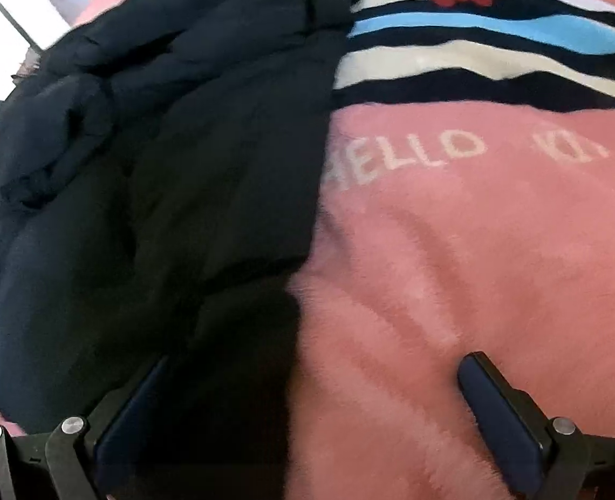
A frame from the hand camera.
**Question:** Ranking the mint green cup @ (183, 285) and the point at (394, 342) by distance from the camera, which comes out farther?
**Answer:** not in the image

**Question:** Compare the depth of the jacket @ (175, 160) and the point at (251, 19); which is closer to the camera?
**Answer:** the jacket @ (175, 160)

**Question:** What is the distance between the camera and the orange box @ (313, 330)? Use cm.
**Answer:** not in frame

